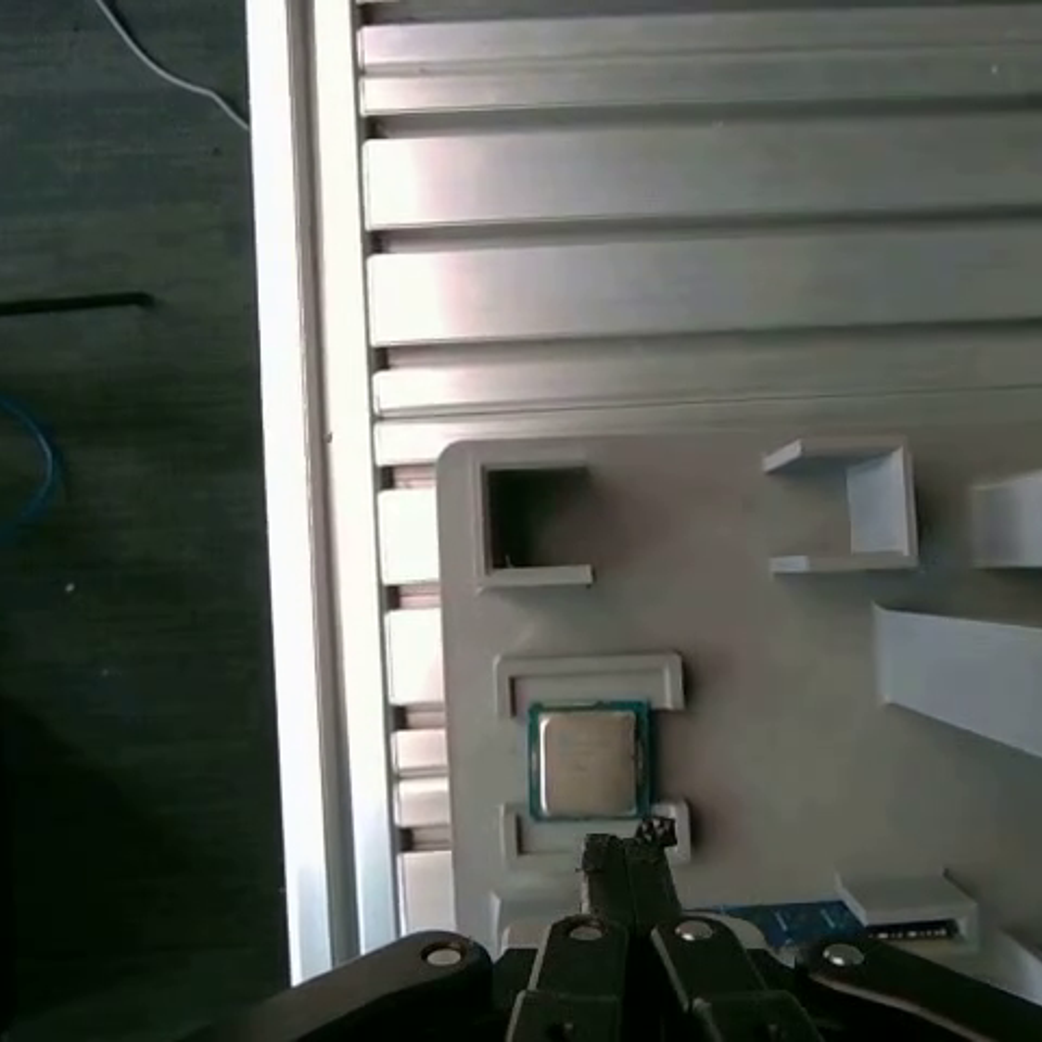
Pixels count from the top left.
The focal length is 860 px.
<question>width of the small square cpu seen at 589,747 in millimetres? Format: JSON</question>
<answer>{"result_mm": 37}</answer>
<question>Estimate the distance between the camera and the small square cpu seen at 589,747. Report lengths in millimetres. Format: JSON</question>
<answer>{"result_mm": 265}</answer>
